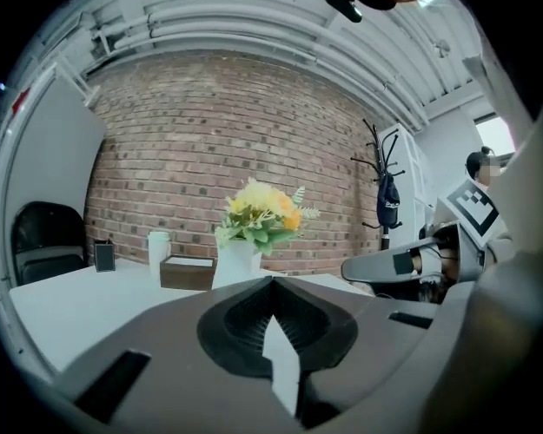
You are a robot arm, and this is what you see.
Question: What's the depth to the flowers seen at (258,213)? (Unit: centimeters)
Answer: It's about 20.5 centimeters away.

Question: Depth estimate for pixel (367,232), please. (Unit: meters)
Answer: The camera is 0.903 meters from pixel (367,232).

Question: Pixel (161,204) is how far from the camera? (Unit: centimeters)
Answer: Looks like 55.6 centimeters.

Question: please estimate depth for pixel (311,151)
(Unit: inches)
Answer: Close to 31.5 inches.

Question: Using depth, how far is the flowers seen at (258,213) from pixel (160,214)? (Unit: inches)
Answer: About 25.5 inches apart.

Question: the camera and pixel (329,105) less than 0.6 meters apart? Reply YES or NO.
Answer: NO

